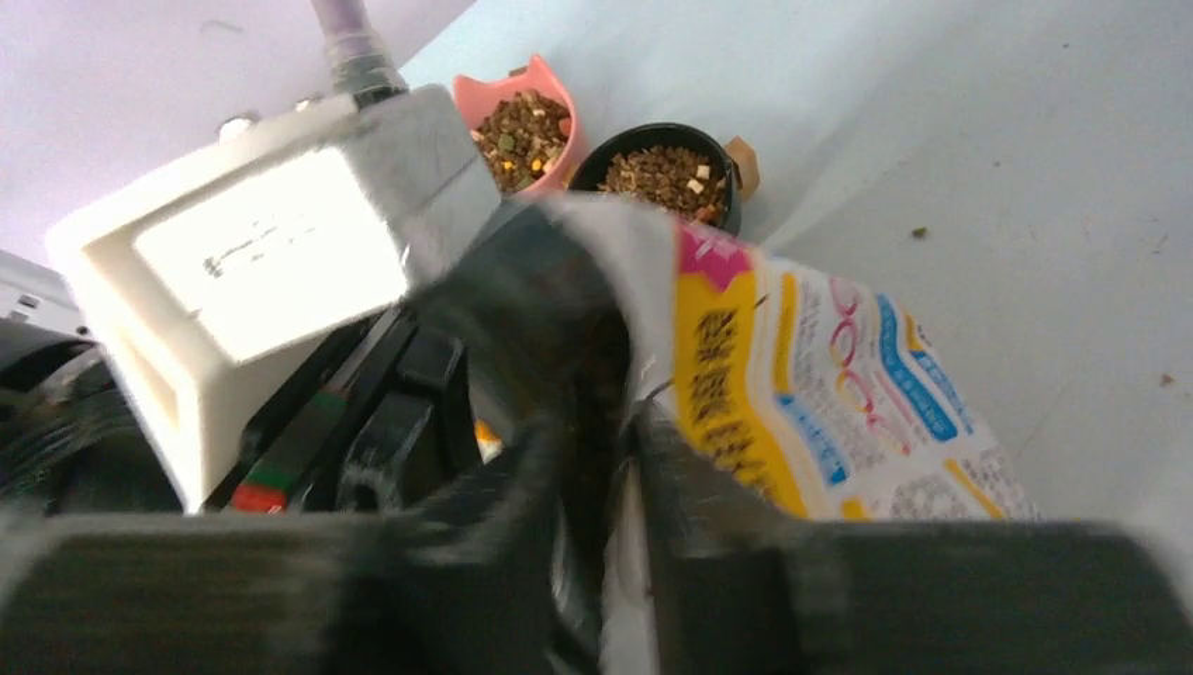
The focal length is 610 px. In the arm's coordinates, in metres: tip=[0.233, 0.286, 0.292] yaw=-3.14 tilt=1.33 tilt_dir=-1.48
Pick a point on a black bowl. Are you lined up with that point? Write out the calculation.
Black bowl: at (668, 134)
Spot straight below the gripper: (599, 409)
Offset right in the picture ≈ -0.019 m, ignoring height (the point only appears right of the landing spot because of the viewpoint)
Offset up in the picture ≈ 0.281 m
Picture right, in the arm's axes = (cos(yaw), sin(yaw)) = (cos(-3.14), sin(-3.14)) = (-1.000, -0.002)
Picture up, in the arm's axes = (-sin(yaw), cos(yaw)) = (0.002, -1.000)
Move = offset right · picture right + offset up · picture up = -0.019 · (-1.000, -0.002) + 0.281 · (0.002, -1.000) = (0.020, -0.281) m
Target = tip + move = (0.233, 0.286) + (0.020, -0.281) = (0.253, 0.005) m
Distance to move = √(0.020² + (-0.281)²) = 0.282 m
Lined up (within 0.02 m)? 0.282 ≥ 0.02, so no
